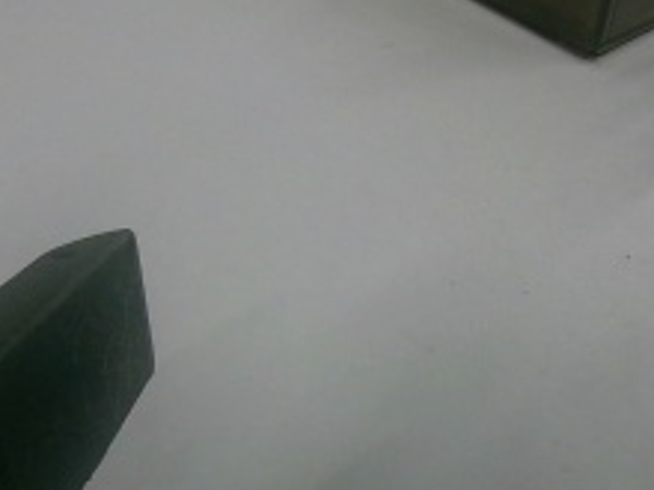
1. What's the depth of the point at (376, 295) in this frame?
15.1 cm.
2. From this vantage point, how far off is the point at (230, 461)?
12.4 cm.
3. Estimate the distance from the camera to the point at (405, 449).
12.3 cm.
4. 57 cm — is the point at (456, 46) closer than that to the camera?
Yep.
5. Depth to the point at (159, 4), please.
26.3 cm.
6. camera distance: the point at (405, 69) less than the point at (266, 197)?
Nope.
